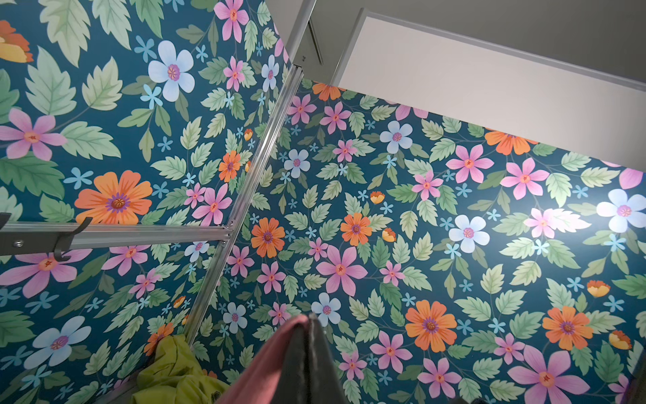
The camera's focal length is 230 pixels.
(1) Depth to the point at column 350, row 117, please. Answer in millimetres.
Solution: In camera coordinates, the point at column 350, row 117 has a depth of 681 millimetres.
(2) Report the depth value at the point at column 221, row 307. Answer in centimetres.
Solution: The camera is separated from the point at column 221, row 307 by 74.2 centimetres.
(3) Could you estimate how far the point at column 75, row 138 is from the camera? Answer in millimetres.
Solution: Along the camera's viewing axis, the point at column 75, row 138 is 319 millimetres out.
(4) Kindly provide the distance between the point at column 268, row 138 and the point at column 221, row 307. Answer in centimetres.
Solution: The point at column 268, row 138 and the point at column 221, row 307 are 53.8 centimetres apart.
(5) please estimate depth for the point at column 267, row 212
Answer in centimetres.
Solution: The point at column 267, row 212 is at a depth of 72.8 centimetres.
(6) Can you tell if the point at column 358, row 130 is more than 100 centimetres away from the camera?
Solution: no
